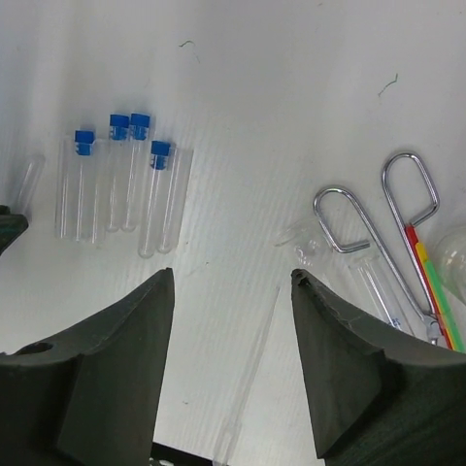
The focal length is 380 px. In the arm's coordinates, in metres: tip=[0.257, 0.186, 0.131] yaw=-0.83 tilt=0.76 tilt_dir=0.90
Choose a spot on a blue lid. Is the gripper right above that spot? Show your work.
Blue lid: at (84, 138)
Spot straight below the gripper: (259, 233)
Error right in the image ≈ -0.123 m
Error up in the image ≈ 0.067 m
Image right, in the arm's axes = (cos(yaw), sin(yaw)) = (cos(-0.83), sin(-0.83)) = (0.675, -0.738)
Image up, in the arm's axes = (-sin(yaw), cos(yaw)) = (0.738, 0.675)
Move = error right · image right + error up · image up = -0.123 · (0.675, -0.738) + 0.067 · (0.738, 0.675) = (-0.034, 0.136) m
Goal = tip + move = (0.257, 0.186) + (-0.034, 0.136) = (0.223, 0.322) m
Distance to move = √((-0.034)² + 0.136²) = 0.140 m
Lined up (within 0.02 m)? 0.140 ≥ 0.02, so no
